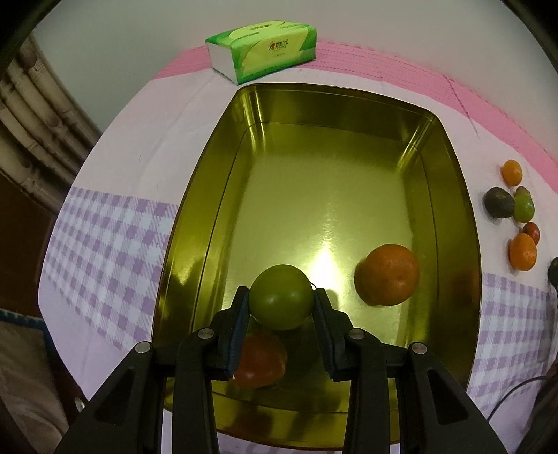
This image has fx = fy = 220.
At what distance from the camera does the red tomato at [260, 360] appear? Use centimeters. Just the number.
10.0
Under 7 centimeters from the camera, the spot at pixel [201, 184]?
no
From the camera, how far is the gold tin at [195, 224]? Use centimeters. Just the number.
12.5
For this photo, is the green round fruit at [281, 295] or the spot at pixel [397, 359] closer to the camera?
spot at pixel [397, 359]
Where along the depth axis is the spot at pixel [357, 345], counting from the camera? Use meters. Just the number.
0.068
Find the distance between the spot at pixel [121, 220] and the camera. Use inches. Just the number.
6.6
